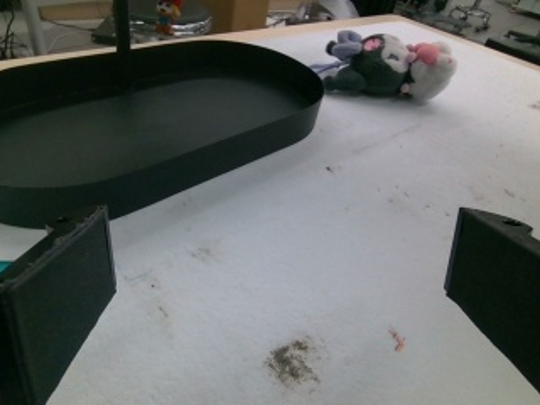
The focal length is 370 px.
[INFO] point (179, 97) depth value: 0.334 meters
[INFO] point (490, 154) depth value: 0.362 meters
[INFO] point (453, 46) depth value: 0.660 meters
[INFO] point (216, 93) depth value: 0.351 meters
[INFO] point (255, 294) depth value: 0.194 meters
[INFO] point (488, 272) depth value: 0.080 meters
